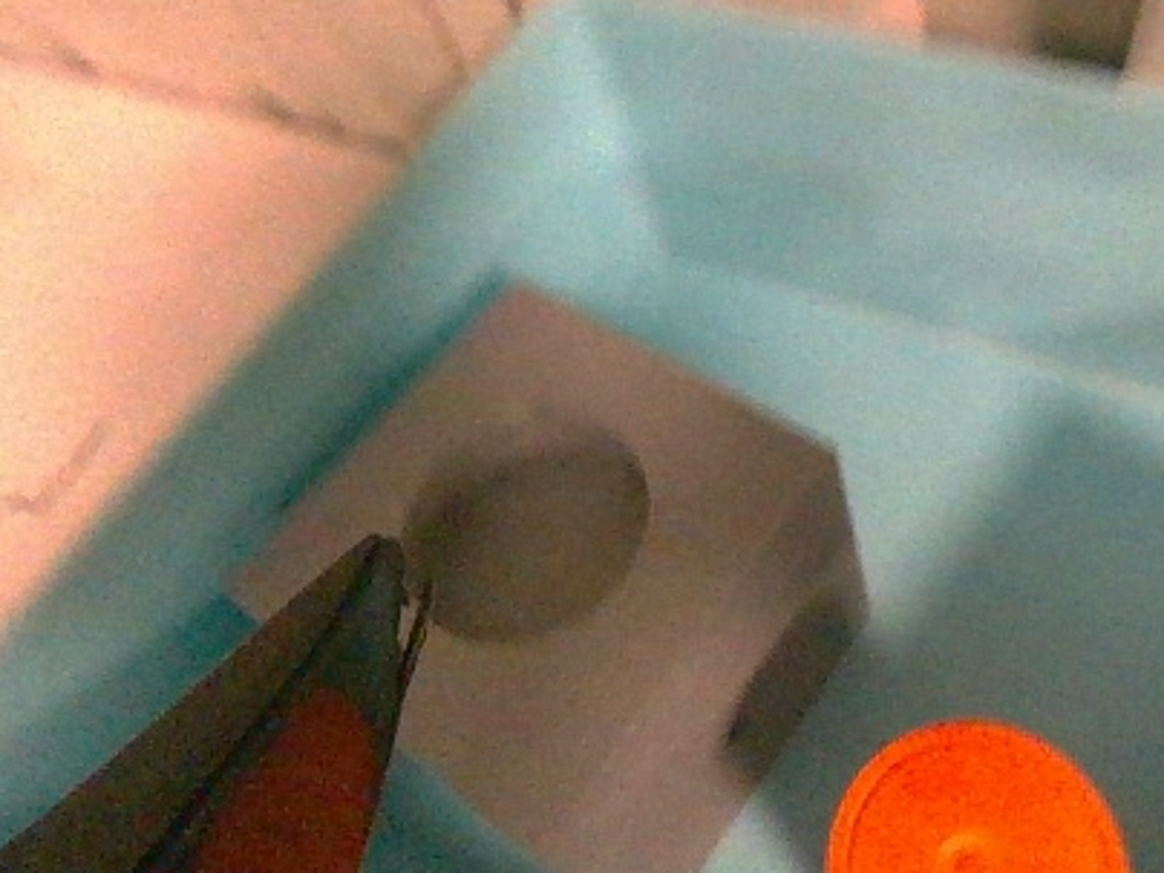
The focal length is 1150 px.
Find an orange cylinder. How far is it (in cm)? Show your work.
Pixel: (983, 854)
Edge pixels: (828, 842), (1122, 842)
Span in pixels = 1122 − 828 = 294 px
Real span ≈ 4.4 cm
Depth = focal length × real span / span in pixels = 1150 × 4.4 / 294 = 17.2 cm
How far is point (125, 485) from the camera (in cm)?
21.5
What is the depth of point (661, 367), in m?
0.24
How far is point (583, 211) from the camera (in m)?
0.33
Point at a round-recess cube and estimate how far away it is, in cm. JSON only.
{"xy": [551, 592], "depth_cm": 21.3}
